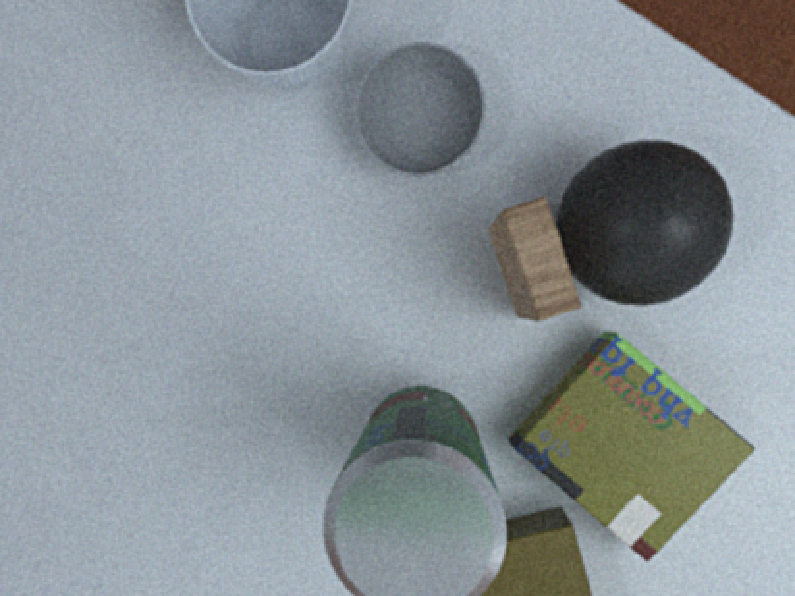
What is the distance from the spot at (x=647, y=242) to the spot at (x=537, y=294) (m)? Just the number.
0.04

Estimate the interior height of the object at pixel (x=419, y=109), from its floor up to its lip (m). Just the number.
0.02

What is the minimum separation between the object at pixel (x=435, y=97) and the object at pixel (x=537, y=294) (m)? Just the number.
0.03

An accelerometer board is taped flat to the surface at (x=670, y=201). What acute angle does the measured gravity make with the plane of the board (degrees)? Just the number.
82

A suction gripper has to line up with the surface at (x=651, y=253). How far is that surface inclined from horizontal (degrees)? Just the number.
26

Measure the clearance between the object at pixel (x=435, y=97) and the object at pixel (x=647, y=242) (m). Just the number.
0.04

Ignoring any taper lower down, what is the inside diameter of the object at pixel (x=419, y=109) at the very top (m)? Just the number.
0.05

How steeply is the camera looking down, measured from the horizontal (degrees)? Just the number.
87

